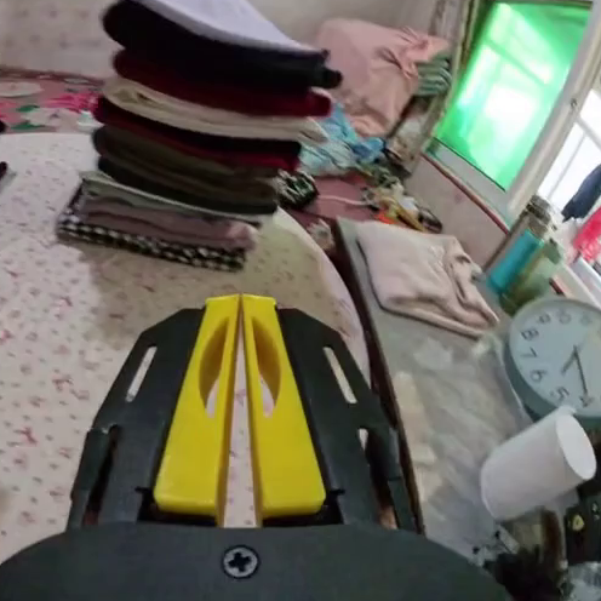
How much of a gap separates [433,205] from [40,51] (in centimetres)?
298.8

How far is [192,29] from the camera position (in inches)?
13.92

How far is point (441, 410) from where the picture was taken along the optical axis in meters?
0.53

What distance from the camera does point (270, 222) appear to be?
0.83 metres

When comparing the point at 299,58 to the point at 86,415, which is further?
the point at 299,58

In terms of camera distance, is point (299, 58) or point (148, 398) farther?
point (299, 58)

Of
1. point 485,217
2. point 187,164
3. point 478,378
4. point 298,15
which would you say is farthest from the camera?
point 298,15

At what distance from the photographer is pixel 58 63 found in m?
1.79

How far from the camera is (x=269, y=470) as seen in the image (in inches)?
2.54

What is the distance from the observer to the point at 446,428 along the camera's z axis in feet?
1.66

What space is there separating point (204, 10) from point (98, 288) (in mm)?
461

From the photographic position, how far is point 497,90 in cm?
161.3

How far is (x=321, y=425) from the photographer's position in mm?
75

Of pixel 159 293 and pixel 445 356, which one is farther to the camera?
pixel 445 356

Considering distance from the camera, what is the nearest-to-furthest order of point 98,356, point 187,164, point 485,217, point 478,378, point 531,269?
point 98,356, point 187,164, point 478,378, point 531,269, point 485,217

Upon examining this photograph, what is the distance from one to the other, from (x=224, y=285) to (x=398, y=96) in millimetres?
1649

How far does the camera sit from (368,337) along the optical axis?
2.066ft

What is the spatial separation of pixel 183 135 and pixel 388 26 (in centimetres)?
232.0

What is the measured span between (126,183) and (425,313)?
2.083ft

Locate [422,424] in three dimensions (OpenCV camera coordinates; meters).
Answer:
(0.191, 0.186, 0.490)

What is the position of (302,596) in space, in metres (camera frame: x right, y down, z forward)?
(0.003, 0.045, 0.040)

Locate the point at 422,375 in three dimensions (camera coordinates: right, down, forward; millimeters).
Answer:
(216, 128, 577)

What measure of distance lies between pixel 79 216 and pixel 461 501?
76.0cm
